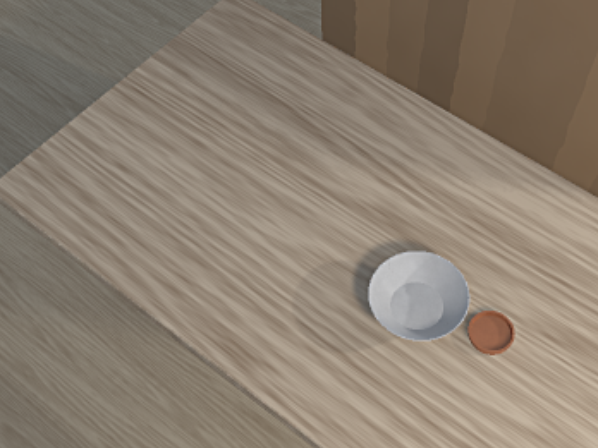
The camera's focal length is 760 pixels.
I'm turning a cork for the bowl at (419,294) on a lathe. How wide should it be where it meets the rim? around 12.3 centimetres
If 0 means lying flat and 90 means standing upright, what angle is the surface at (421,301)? around 0°
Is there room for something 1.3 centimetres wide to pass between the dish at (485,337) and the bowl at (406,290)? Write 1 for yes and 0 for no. 1
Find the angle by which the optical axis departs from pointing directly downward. around 33°
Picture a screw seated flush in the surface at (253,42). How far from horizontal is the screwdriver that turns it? around 90°
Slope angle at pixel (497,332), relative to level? around 1°
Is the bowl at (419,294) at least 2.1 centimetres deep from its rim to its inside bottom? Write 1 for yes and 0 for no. 1
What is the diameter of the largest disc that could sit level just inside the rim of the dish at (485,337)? around 5.2 centimetres
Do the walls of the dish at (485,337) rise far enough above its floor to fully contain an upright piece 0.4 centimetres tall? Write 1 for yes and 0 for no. 1
